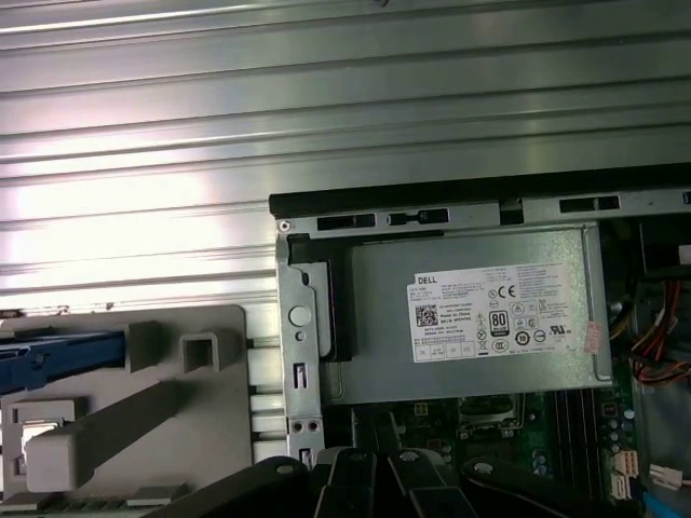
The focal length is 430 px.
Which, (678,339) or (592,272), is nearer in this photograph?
(592,272)

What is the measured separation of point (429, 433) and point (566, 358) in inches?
6.56

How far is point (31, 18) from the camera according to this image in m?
0.389

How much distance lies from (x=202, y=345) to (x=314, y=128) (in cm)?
20.7

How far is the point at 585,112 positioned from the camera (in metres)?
0.365

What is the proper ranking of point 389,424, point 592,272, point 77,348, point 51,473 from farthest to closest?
point 77,348 > point 51,473 > point 592,272 > point 389,424

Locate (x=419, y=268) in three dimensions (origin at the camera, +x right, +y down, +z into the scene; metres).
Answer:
(0.035, 0.002, 0.205)

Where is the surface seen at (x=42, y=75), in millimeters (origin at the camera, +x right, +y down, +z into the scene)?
(-277, -174, 386)

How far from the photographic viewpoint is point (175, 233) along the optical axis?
375mm

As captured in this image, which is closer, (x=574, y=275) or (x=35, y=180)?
(x=574, y=275)

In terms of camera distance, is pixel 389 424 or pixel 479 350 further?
pixel 479 350

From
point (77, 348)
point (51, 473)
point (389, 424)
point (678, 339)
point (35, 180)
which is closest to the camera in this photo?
point (389, 424)

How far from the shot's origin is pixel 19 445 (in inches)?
14.12

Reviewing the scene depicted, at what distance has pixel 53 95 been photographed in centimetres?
38.5

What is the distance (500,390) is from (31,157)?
0.432m

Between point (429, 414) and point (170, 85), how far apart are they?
36.1 cm

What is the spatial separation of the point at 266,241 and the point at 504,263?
0.222m

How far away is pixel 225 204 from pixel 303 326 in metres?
0.217

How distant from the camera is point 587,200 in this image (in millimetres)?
194

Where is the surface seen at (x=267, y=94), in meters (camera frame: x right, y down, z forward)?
(-0.069, -0.151, 0.376)

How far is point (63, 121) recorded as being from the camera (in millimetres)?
384

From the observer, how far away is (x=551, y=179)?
0.194 metres

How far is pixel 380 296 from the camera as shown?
0.205 meters
